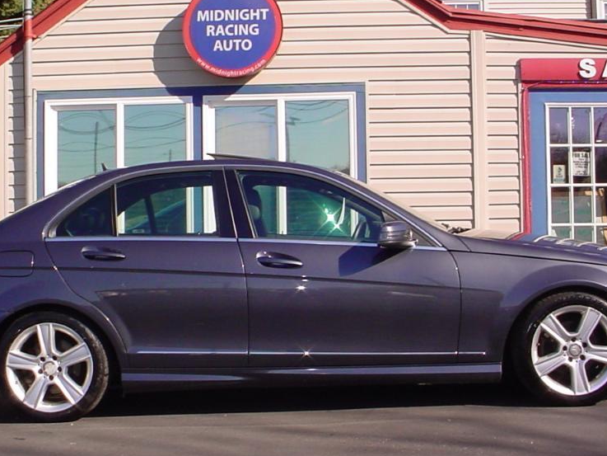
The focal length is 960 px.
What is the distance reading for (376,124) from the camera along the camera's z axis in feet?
31.4

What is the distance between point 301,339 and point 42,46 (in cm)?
525

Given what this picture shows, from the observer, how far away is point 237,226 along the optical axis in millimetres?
5992

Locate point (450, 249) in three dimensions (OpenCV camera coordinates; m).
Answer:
(0.91, 0.13, 5.97)

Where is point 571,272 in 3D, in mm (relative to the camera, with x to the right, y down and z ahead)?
(1649, 273, 5973)

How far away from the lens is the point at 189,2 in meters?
9.50

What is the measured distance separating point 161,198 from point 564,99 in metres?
5.03

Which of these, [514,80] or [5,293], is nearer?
[5,293]

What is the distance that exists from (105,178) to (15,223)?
63cm

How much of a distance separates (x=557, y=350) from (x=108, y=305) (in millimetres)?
2782

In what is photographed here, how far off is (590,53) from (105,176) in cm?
550

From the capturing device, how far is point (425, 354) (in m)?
5.92

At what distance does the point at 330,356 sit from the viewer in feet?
19.3

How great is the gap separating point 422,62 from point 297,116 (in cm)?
136

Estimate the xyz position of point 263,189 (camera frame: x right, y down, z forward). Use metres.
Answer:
(-0.26, -0.25, 6.13)

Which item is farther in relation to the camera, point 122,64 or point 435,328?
point 122,64

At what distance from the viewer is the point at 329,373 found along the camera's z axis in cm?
587

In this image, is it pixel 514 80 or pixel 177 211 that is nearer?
pixel 177 211

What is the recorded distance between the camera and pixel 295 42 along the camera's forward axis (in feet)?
31.4

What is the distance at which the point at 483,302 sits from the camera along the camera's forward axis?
19.4 ft

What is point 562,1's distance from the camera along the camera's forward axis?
1703 centimetres
